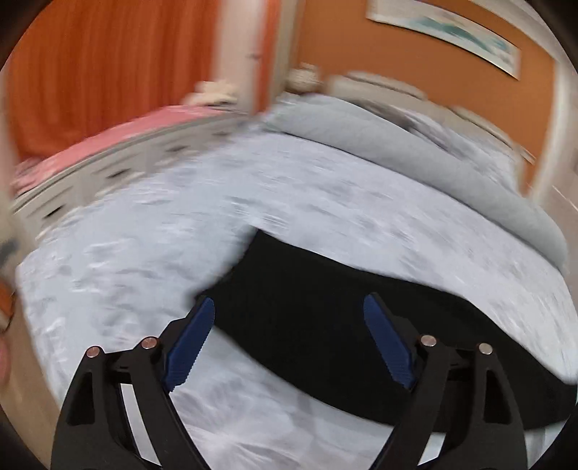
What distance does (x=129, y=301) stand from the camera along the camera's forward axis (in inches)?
9.46

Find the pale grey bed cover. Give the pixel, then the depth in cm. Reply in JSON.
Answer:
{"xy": [181, 224], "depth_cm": 38.2}

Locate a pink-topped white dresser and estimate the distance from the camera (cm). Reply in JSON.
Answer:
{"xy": [119, 152], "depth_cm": 97.3}

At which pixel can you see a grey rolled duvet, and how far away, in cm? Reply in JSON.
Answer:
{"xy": [415, 144], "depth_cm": 78.8}

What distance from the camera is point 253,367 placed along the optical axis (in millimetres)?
210

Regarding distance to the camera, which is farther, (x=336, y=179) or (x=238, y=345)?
(x=336, y=179)

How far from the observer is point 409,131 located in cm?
104.9

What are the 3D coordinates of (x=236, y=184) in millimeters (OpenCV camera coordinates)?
(-125, -124, 525)

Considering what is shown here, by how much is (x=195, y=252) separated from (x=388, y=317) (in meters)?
0.312

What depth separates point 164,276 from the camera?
0.286 m

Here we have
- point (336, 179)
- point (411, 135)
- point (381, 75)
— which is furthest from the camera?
point (381, 75)

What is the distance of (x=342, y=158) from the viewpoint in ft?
2.610

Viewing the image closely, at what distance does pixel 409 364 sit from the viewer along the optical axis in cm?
6.1

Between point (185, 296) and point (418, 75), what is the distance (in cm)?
213.5

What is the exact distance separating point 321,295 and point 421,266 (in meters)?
0.232

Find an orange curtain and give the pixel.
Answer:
(108, 54)

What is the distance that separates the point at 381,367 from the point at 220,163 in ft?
2.078

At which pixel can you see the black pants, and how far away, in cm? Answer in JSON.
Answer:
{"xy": [325, 325], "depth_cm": 24.8}

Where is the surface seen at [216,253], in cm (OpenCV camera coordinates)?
(-11.1, 2.9, 33.7)

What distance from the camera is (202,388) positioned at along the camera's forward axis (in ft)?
0.590

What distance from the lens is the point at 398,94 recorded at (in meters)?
1.323

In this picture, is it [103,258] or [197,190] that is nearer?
[103,258]
